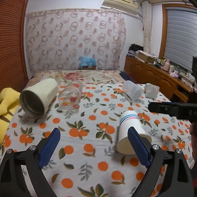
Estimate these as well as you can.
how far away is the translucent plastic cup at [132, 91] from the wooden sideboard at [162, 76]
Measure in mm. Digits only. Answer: 1343
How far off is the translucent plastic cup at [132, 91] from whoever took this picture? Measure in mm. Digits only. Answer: 332
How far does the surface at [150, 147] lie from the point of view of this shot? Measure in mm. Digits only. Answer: 69
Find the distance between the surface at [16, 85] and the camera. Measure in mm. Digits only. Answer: 730
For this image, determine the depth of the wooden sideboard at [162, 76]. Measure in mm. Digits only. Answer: 1234
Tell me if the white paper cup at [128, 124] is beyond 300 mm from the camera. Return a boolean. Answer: False
